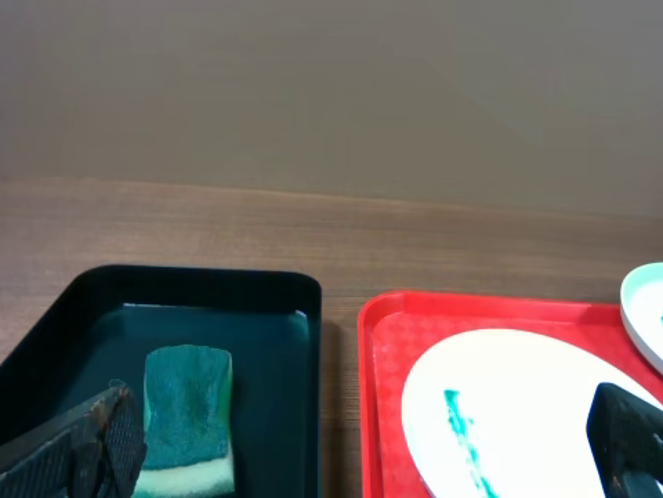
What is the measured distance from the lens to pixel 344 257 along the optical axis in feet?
1.562

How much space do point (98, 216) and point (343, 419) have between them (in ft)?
1.242

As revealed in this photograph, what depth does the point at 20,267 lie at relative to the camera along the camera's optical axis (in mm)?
426

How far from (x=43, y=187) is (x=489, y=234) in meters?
0.551

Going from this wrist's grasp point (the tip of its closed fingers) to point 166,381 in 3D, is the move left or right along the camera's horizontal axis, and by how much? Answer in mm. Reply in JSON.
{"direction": "left", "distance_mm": 105}

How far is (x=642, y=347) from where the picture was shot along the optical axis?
343mm

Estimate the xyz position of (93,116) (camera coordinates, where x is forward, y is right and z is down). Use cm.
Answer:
(56.8, -28.9, -16.1)

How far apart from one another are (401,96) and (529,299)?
29.9cm

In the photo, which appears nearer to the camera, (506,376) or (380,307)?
(506,376)

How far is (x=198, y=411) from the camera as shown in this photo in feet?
0.866

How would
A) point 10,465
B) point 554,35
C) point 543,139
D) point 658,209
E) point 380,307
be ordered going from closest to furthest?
point 10,465 < point 380,307 < point 554,35 < point 543,139 < point 658,209

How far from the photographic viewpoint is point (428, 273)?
45.9 centimetres

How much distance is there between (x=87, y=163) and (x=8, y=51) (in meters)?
0.141

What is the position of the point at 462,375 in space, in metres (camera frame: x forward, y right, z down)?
(0.326, 0.097, 0.094)

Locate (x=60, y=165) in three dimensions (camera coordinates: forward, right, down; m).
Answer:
(0.599, -0.345, -0.107)

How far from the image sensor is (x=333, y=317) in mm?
389

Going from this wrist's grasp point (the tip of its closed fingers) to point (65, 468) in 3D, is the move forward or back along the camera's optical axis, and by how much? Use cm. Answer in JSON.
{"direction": "back", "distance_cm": 1.9}

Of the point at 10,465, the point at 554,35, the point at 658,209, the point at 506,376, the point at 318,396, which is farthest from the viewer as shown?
the point at 658,209

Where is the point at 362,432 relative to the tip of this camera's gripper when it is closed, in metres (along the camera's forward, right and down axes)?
(0.174, 0.012, 0.076)

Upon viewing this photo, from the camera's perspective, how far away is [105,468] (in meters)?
0.087

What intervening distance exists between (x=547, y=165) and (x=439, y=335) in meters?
0.363

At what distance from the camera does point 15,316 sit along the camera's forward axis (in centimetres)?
36.8

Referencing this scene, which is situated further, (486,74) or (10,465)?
(486,74)

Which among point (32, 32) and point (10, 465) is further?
point (32, 32)

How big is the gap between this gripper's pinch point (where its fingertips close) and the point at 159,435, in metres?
0.191

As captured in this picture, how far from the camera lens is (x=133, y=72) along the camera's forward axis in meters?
0.543

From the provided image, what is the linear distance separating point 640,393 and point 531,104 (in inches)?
15.40
